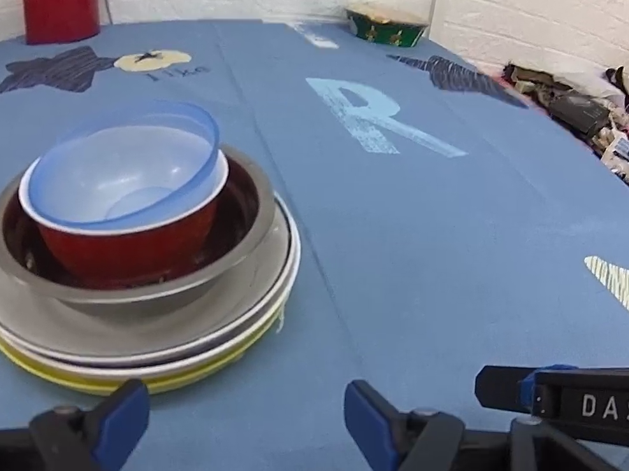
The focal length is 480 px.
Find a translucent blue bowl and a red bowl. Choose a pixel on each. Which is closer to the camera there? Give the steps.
Translucent blue bowl: pixel (122, 175), depth ≈ 26.1 cm
Red bowl: pixel (129, 247), depth ≈ 20.5 cm
Compare the depths: 20.5 < 26.1
Closer: red bowl
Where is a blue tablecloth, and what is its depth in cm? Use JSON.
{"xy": [403, 246], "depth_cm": 32.5}
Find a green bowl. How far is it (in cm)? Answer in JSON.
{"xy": [386, 25], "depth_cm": 75.1}
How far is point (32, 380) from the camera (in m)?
0.218
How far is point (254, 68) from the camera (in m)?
0.596
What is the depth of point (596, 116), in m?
0.779
